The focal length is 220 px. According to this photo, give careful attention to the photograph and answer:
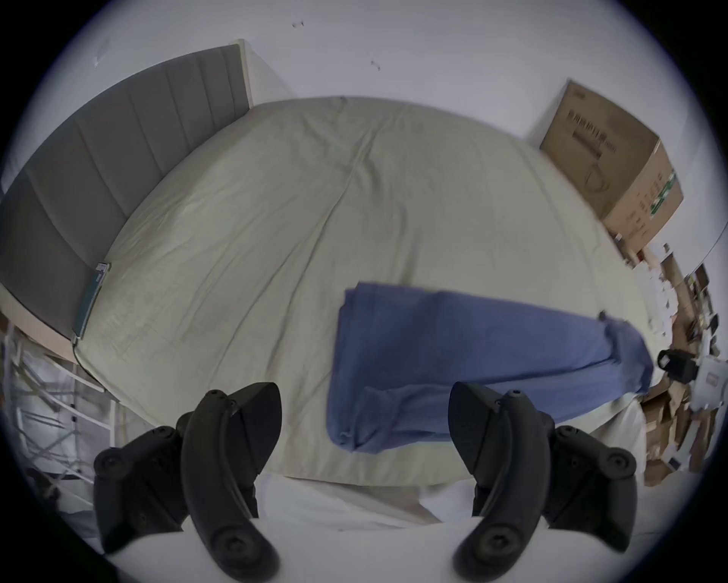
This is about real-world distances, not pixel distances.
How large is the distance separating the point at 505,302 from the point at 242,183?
1.537 ft

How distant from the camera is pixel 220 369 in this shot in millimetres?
179

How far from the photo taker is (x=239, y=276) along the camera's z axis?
0.233 m

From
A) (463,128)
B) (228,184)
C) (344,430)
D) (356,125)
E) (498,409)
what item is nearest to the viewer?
(498,409)

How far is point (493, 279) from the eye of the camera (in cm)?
25.8

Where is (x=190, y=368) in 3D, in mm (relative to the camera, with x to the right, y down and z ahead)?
(-187, 82, 174)

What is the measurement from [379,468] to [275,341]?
0.519ft

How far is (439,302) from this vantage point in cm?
23.1

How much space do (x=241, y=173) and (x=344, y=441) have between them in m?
0.472

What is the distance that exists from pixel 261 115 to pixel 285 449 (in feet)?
3.134

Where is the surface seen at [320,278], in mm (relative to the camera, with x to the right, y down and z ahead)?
(-49, -15, 238)

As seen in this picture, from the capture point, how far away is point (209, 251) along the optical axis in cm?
24.8

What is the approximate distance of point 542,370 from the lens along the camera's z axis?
19.9 cm

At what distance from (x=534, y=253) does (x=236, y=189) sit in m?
0.538

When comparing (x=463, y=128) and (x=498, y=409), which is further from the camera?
(x=463, y=128)

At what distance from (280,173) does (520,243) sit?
0.447m

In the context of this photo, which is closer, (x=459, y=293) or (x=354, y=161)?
(x=459, y=293)

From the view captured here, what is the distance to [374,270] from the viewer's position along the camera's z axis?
0.249 m

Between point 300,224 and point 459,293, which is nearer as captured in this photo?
point 459,293

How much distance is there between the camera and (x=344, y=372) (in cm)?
19.1

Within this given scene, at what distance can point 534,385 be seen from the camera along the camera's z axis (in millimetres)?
187

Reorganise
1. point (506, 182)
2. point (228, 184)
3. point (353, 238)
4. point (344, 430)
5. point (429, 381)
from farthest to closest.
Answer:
point (506, 182) → point (228, 184) → point (353, 238) → point (429, 381) → point (344, 430)

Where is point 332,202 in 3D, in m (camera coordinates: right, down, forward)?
(-0.047, -0.135, 0.303)
